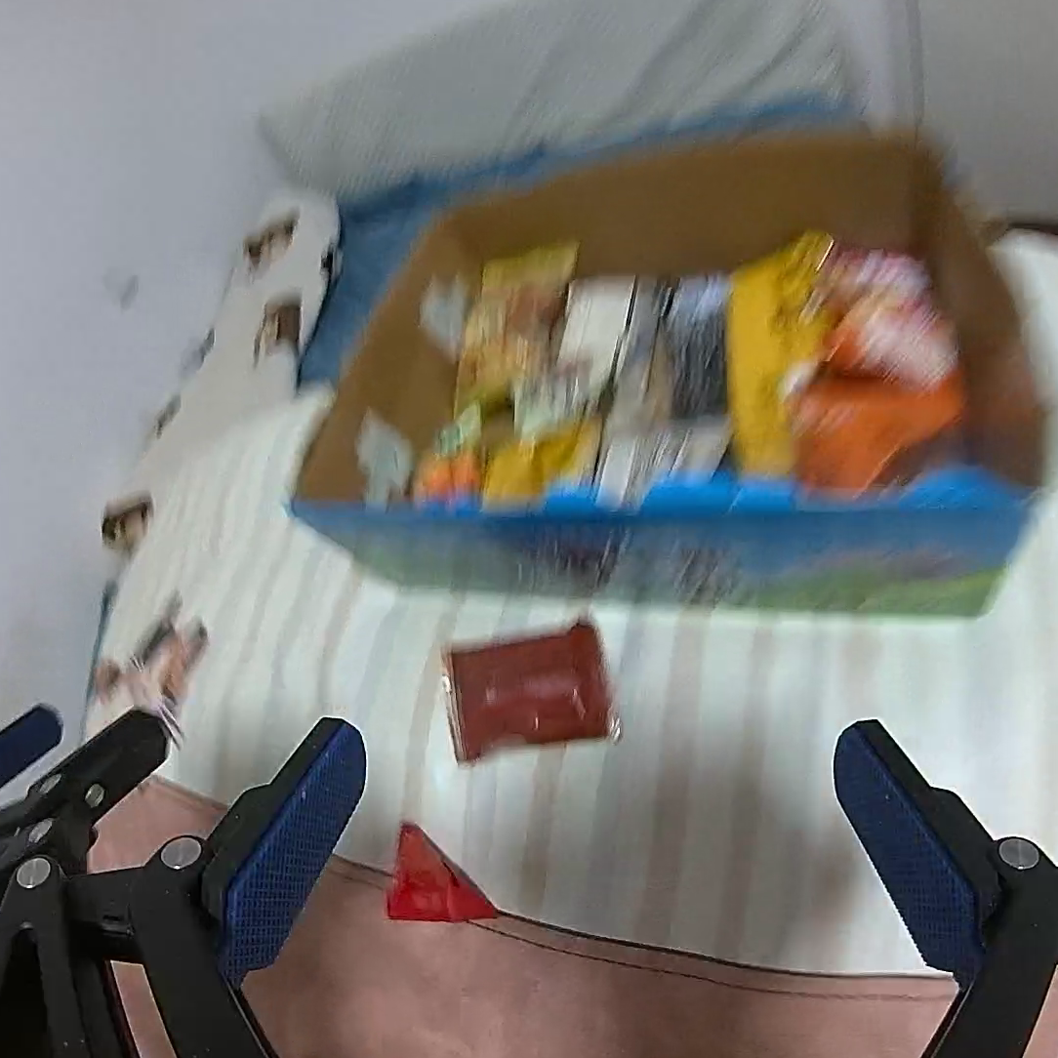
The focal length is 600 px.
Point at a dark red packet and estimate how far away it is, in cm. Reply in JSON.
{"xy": [528, 689], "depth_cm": 28.8}
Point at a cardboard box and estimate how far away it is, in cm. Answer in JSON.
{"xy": [680, 184], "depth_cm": 30.4}
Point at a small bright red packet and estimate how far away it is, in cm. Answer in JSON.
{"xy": [431, 887], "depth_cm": 25.9}
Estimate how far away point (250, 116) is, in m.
1.09
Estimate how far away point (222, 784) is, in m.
0.33
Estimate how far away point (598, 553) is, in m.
0.24
